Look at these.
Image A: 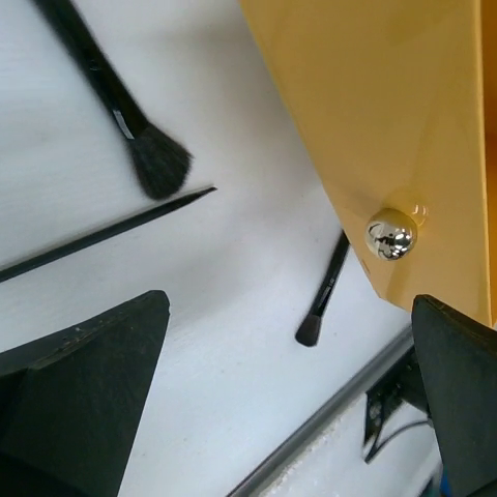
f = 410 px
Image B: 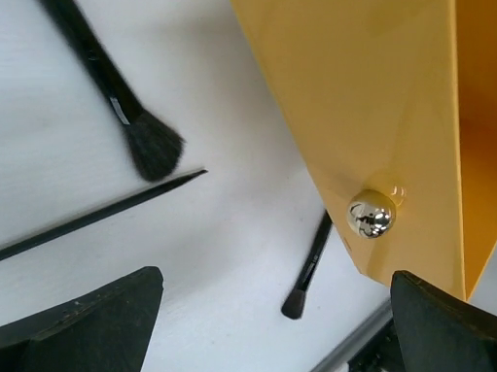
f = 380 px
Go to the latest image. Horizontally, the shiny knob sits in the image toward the right.
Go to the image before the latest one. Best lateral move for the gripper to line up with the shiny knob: right.
